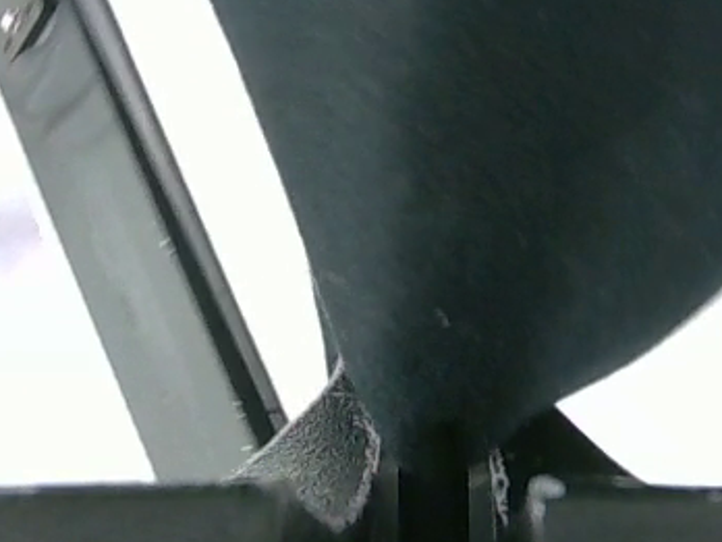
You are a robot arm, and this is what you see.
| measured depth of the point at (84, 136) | 50.6 cm |
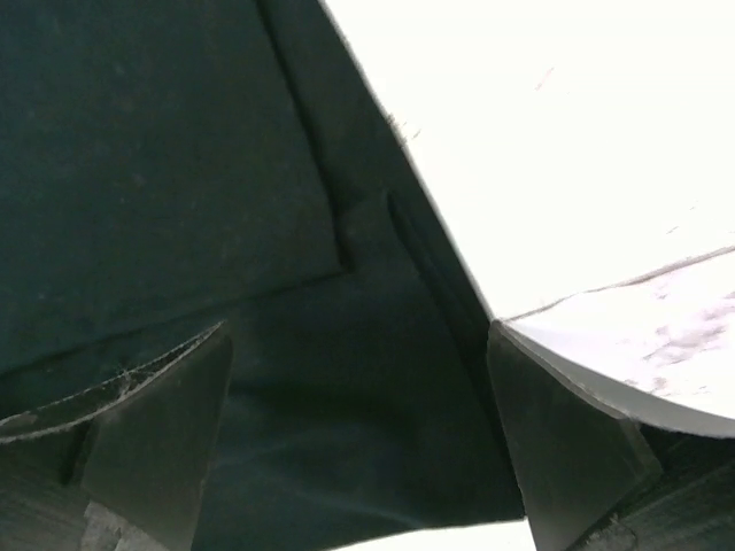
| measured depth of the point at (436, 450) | 16.3 cm |
